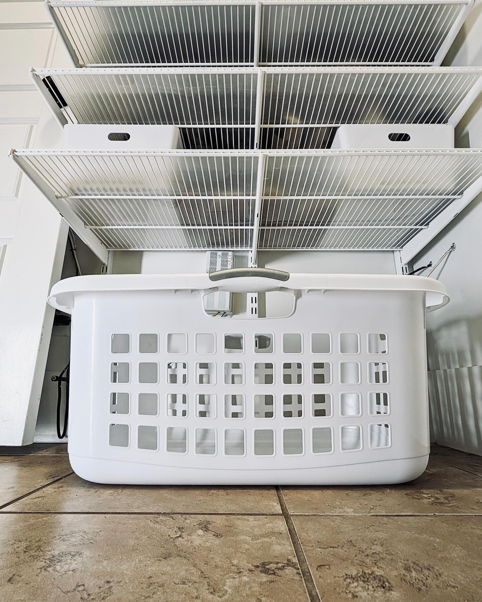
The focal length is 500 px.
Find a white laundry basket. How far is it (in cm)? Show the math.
Location: (247, 380)
Edges: (73, 380), (425, 380)
Span in pixels = 425 - 73 = 352 px
Physical span ≈ 57.0 cm
Depth = focal length · physical span / span in pixels = 500 · 57.0 / 352 = 81.0 cm
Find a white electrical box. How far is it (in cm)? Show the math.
Location: (219, 296)
Edges: (218, 313), (220, 251)
Span in pixels = √((220 - 218)² + (313 - 251)²) = 62 px
Physical span ≈ 16.6 cm
Depth = focal length · physical span / span in pixels = 500 · 16.6 / 62 = 133.9 cm
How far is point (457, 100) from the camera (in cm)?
111.0
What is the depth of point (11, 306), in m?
1.241
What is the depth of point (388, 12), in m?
1.055
